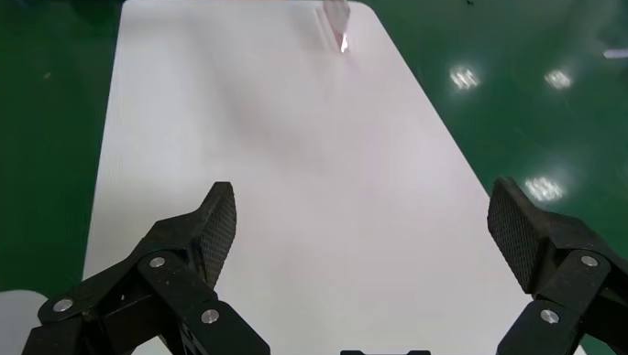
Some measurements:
How far from the surface at (291, 347) is the surface at (408, 332)? Use cm. Answer: 12.2 cm
Let me know whether the surface at (479, 346) is farther from the camera than 100 cm. Yes or no? Answer: no
distance from camera to the surface at (291, 347)? Use cm. Answer: 40.5 cm
